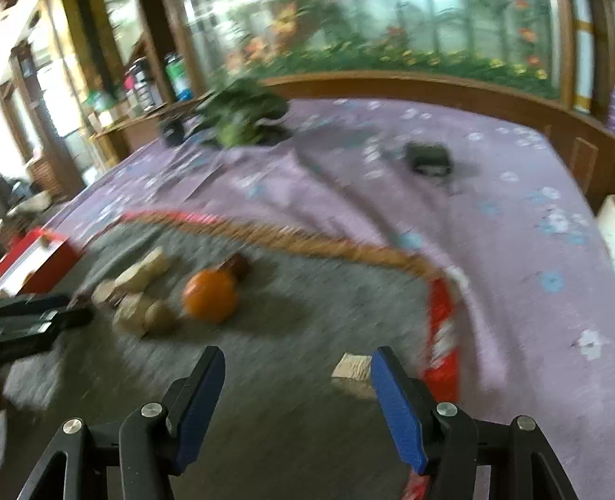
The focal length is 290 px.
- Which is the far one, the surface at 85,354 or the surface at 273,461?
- The surface at 85,354
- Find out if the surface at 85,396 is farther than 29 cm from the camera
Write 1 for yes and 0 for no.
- 0
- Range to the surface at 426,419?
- 6.5 cm
